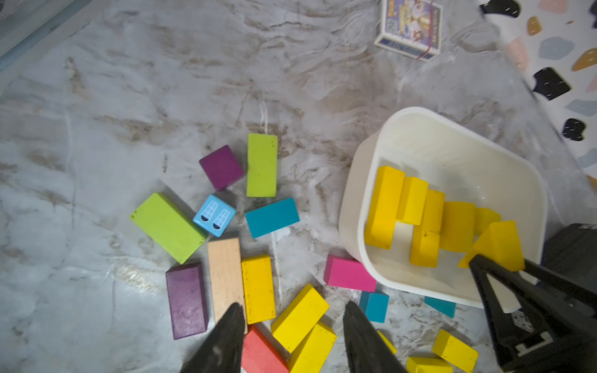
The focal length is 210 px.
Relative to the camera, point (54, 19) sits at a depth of 7.3 in.
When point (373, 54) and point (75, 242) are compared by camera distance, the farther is point (373, 54).
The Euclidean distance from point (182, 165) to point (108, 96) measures 3.3 in.
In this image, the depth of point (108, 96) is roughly 7.4 in.
